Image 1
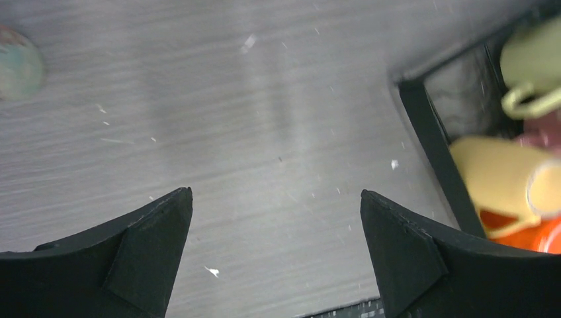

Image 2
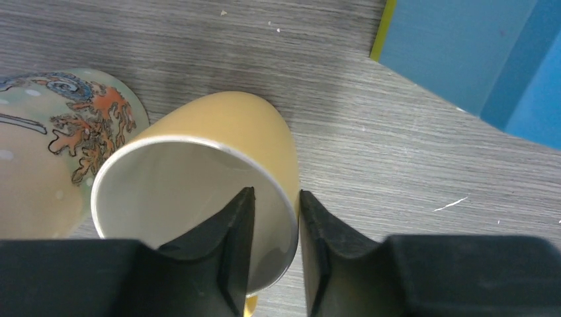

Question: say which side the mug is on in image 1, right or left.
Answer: Right.

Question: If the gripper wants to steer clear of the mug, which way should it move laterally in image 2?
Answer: Right.

